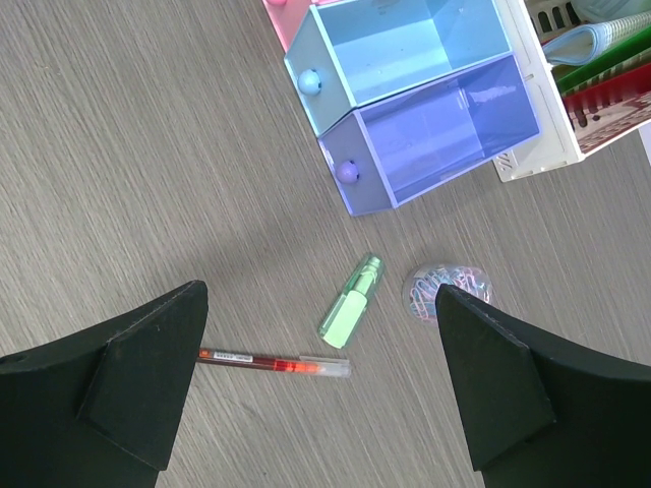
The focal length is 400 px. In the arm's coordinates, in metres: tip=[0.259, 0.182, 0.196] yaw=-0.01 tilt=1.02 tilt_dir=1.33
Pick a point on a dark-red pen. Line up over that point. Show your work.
Dark-red pen: pixel (276, 362)
Going straight down, the gripper lands at: (244, 287)
Error right in the image ≈ 0.026 m
Error up in the image ≈ -0.059 m
Image right, in the arm's axes = (cos(yaw), sin(yaw)) = (cos(-0.01), sin(-0.01)) = (1.000, -0.010)
Image up, in the arm's axes = (-sin(yaw), cos(yaw)) = (0.010, 1.000)
Move = error right × image right + error up × image up = 0.026 × (1.000, -0.010) + (-0.059) × (0.010, 1.000) = (0.025, -0.059) m
Goal = tip + move = (0.259, 0.182) + (0.025, -0.059) = (0.284, 0.123) m
Distance to move = √(0.025² + (-0.059)²) = 0.064 m
Lined up before the move (within 0.02 m)? 0.064 ≥ 0.02, so no
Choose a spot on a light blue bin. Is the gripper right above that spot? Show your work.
Light blue bin: pixel (407, 42)
Going straight down, the gripper lands at: (244, 287)
Error right in the image ≈ 0.146 m
Error up in the image ≈ 0.234 m
Image right, in the arm's axes = (cos(yaw), sin(yaw)) = (cos(-0.01), sin(-0.01)) = (1.000, -0.010)
Image up, in the arm's axes = (-sin(yaw), cos(yaw)) = (0.010, 1.000)
Move = error right × image right + error up × image up = 0.146 × (1.000, -0.010) + 0.234 × (0.010, 1.000) = (0.148, 0.233) m
Goal = tip + move = (0.259, 0.182) + (0.148, 0.233) = (0.407, 0.415) m
Distance to move = √(0.148² + 0.233²) = 0.276 m
Lined up (within 0.02 m)? 0.276 ≥ 0.02, so no
